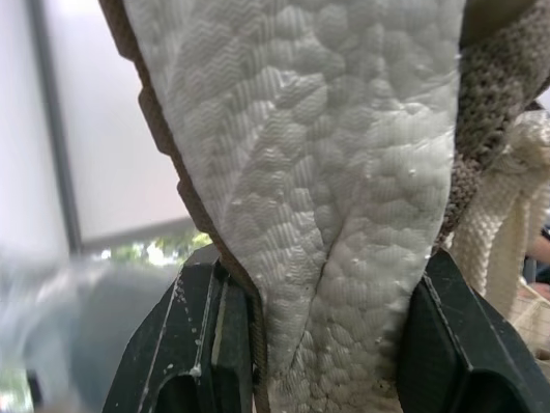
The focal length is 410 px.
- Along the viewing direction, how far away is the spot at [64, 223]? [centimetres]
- Maybe 80.4 centimetres.
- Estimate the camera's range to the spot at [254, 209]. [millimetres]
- The camera is 64 millimetres from the spot at [254, 209].
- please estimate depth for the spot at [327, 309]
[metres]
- Roughly 0.071 metres from the viewpoint.
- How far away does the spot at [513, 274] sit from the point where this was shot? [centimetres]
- Looks like 13.9 centimetres.
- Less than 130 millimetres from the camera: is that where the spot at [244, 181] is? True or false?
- True
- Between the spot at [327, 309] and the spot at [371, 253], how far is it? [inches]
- About 0.5 inches apart.
